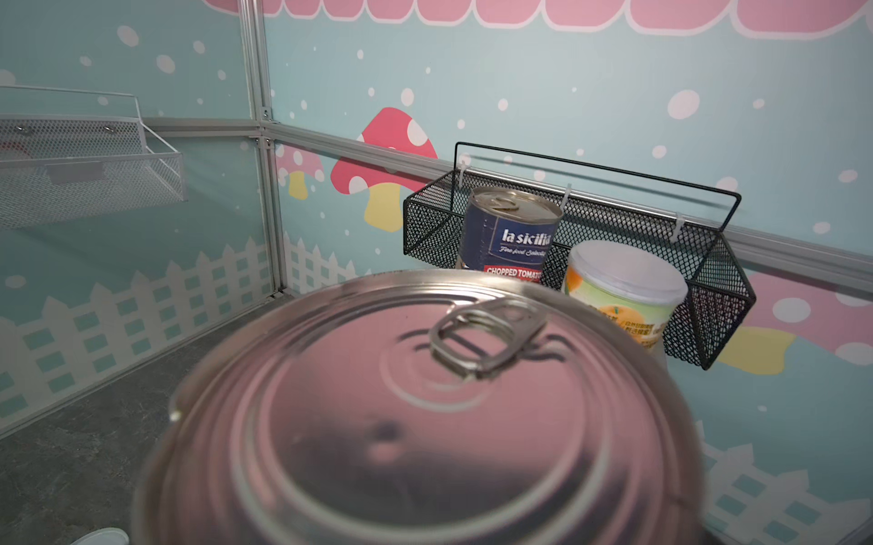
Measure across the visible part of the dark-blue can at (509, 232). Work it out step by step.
Physical size: about 6.7 cm
Edges: (464, 224), (551, 241)
Size in pixels = sqrt((551 - 464)^2 + (241 - 224)^2) = 89 px
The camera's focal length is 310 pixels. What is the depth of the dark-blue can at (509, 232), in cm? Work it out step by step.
Distance from the camera = focal length * physical size / size in pixels = 310 * 6.7 / 89 = 23.3 cm
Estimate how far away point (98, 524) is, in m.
0.40
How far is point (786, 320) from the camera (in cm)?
38.8
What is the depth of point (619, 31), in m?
0.39
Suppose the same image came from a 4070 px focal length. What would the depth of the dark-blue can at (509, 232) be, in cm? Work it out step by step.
Distance from the camera = focal length * physical size / size in pixels = 4070 * 6.7 / 89 = 306.4 cm
